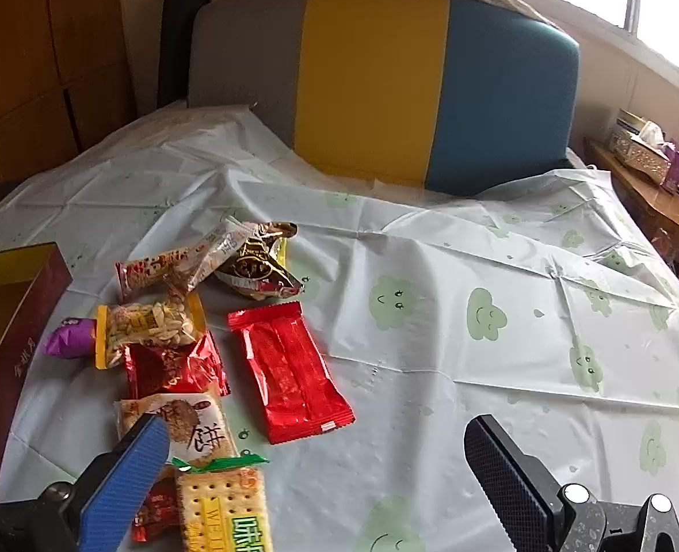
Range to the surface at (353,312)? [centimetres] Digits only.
31.6
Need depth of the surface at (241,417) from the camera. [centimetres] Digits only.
23.1
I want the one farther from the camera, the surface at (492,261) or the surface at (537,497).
surface at (492,261)
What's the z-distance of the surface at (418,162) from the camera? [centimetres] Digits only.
90.3
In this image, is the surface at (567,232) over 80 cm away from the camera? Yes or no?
no
